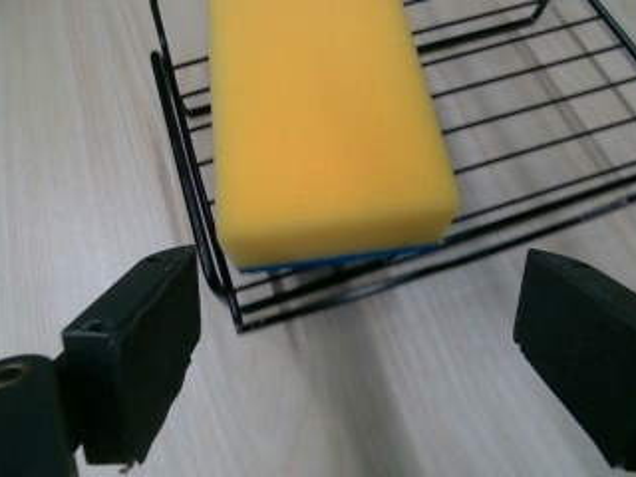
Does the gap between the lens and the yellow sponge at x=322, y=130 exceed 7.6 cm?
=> yes
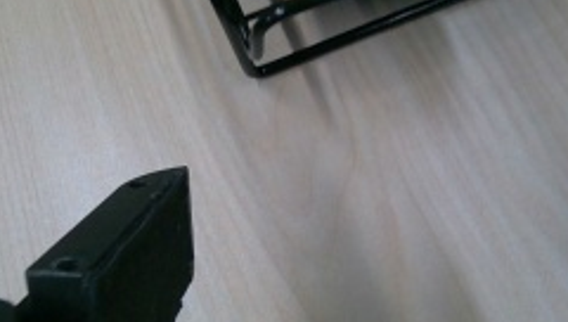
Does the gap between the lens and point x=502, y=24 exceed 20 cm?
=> no
